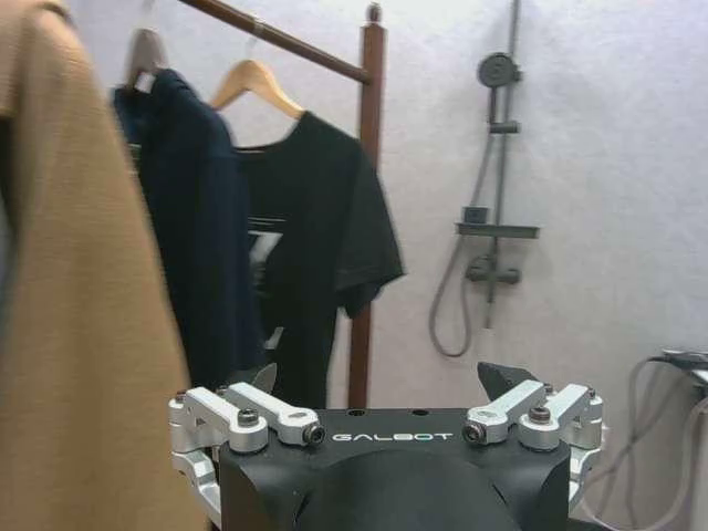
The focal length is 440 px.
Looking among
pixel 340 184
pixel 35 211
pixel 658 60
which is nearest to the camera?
pixel 35 211

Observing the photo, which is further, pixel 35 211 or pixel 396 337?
pixel 396 337

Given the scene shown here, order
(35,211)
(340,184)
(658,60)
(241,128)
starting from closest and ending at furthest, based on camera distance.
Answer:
(35,211) → (340,184) → (658,60) → (241,128)

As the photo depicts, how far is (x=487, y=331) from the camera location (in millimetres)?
1650

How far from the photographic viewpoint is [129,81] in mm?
531

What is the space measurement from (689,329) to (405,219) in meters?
1.039

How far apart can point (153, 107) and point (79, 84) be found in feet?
0.641

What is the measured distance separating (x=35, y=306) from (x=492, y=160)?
1553mm

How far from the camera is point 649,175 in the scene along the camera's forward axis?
1446 millimetres

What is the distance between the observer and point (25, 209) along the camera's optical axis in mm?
291

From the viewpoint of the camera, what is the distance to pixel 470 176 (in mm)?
1629

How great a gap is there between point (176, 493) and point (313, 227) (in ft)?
1.159

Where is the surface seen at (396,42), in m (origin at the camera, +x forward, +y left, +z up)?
(1.671, -0.160, 0.879)

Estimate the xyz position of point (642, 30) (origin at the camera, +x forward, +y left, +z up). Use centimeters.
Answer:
(142.3, -94.6, 79.1)

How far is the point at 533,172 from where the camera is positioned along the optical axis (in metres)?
1.560

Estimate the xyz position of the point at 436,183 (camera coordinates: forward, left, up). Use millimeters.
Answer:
(1671, -312, 336)

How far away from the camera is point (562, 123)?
1.518 meters

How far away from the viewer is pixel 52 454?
293 millimetres

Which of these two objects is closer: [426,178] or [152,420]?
[152,420]

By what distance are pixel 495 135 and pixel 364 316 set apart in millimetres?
1001

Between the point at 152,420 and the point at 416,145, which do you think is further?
the point at 416,145

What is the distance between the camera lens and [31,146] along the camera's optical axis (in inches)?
11.69

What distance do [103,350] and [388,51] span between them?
168.2cm
